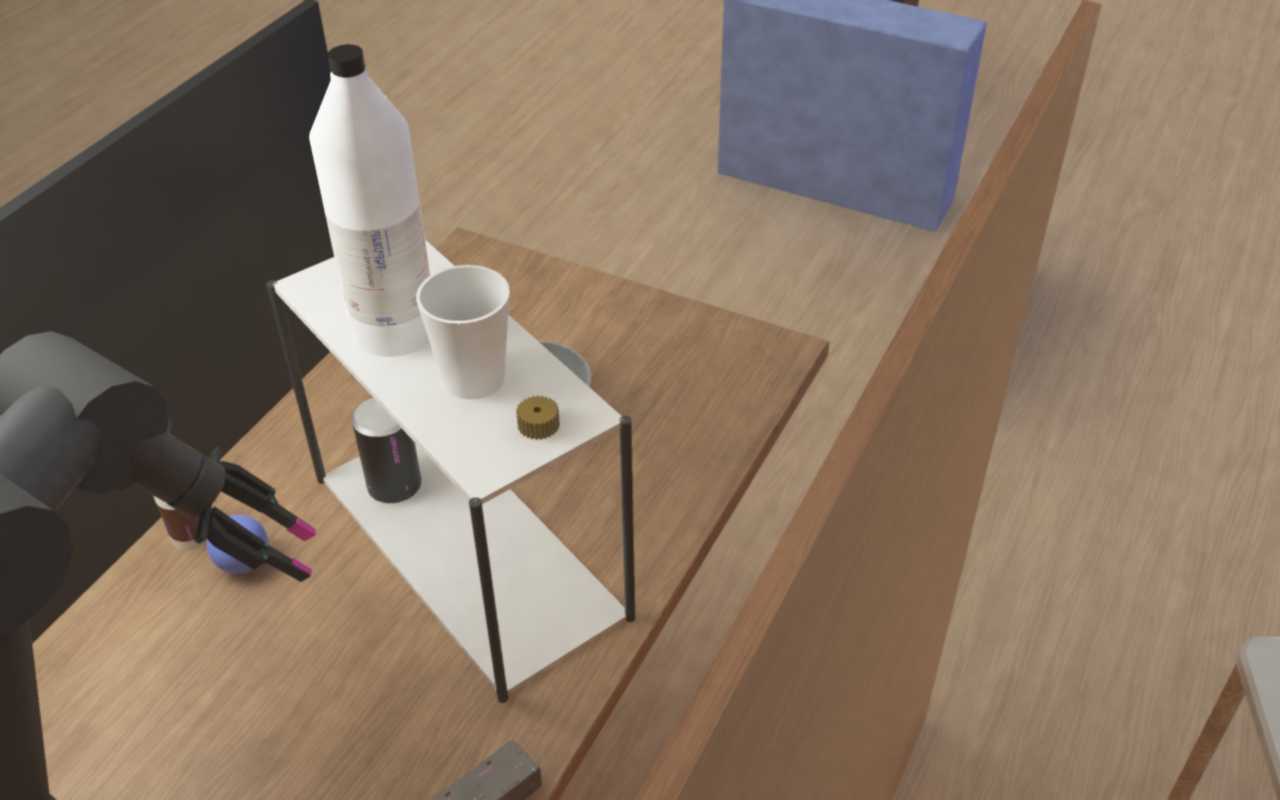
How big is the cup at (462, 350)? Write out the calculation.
Actual span ≈ 12.7 cm
Opposite edges: (462, 265), (462, 398)
Apparent span = 398 - 265 = 133 px
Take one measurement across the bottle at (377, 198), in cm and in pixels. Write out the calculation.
Actual span ≈ 8.5 cm
Opposite edges: (325, 209), (417, 191)
Apparent span = √((417 - 325)² + (209 - 191)²) = 94 px
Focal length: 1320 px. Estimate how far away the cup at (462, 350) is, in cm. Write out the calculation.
Depth = focal length · actual span / apparent span = 1320 · 12.7 / 133 = 126.0 cm
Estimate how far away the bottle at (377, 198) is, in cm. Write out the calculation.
Depth = focal length · actual span / apparent span = 1320 · 8.5 / 94 = 119.4 cm
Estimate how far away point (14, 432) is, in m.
1.040
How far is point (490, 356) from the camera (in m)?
1.237
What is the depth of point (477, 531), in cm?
119.4
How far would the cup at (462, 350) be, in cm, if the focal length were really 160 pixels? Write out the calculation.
Depth = focal length · actual span / apparent span = 160 · 12.7 / 133 = 15.3 cm
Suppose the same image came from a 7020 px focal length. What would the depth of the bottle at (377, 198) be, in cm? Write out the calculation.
Depth = focal length · actual span / apparent span = 7020 · 8.5 / 94 = 634.8 cm
